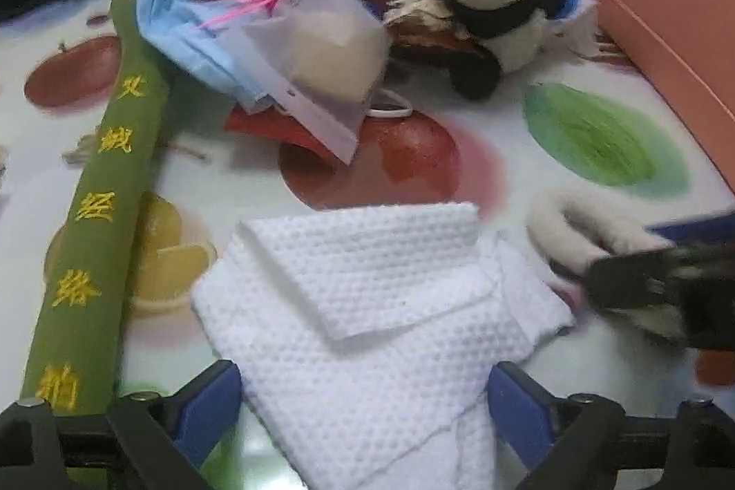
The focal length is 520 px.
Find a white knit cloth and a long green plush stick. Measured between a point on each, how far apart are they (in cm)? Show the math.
White knit cloth: at (365, 329), depth ≈ 15.5 cm
Long green plush stick: at (73, 354), depth ≈ 14.3 cm
Gap in the image plane ≈ 9.3 cm
Depth gap = 15.5 − 14.3 = 1.2 cm
Straight-line distance = √(gap in the image plane² + depth gap²) = √(9.3² + 1.2²) = 9.4 cm
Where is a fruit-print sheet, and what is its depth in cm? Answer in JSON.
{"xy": [27, 104], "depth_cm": 27.9}
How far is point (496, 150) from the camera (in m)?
0.246
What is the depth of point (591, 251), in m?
0.183
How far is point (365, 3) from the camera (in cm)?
26.9
